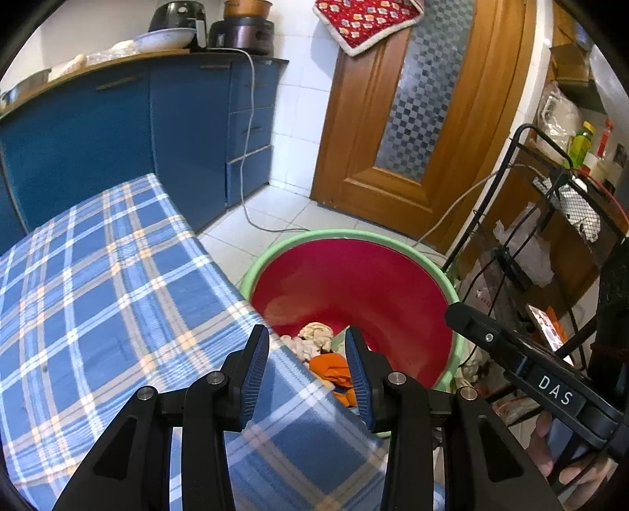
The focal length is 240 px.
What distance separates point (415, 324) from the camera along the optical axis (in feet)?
1.04

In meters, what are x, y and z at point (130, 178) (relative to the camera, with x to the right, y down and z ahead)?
(-0.537, -0.272, 0.549)

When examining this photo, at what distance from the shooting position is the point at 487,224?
18.33 inches

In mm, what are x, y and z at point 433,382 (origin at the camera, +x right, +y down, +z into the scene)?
(126, 116, 204)

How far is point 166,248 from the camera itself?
0.22 meters

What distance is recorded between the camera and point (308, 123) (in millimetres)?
1104

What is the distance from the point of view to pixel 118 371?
5.03 inches

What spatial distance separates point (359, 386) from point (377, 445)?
0.291 ft

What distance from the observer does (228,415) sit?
6.2 cm

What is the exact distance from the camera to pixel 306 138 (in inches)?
45.98

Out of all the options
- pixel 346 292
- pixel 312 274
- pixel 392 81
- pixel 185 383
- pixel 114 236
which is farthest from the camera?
pixel 392 81

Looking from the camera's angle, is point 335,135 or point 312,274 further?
point 335,135

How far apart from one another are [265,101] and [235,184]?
0.46m

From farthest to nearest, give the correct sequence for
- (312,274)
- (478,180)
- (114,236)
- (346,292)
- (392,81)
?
(478,180), (392,81), (346,292), (312,274), (114,236)

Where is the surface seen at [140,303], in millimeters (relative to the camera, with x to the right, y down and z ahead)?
(-145, 30, 171)

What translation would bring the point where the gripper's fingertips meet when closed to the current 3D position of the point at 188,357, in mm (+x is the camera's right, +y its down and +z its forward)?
(-86, 29, 20)

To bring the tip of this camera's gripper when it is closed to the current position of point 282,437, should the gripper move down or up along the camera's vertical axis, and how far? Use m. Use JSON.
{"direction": "down", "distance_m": 0.071}

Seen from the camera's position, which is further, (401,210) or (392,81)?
(401,210)

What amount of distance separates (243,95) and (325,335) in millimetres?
996

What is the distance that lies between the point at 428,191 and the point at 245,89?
3.222ft

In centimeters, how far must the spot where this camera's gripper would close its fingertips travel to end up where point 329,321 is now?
32.7

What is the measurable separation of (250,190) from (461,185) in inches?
43.65

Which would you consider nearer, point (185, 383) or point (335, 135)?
point (185, 383)

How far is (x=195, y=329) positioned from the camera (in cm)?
16.7

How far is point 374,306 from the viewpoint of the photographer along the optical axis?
0.39m

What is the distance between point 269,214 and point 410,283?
102.8cm

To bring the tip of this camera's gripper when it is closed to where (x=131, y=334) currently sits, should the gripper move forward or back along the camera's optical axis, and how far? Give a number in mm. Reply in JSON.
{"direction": "forward", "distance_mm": 20}
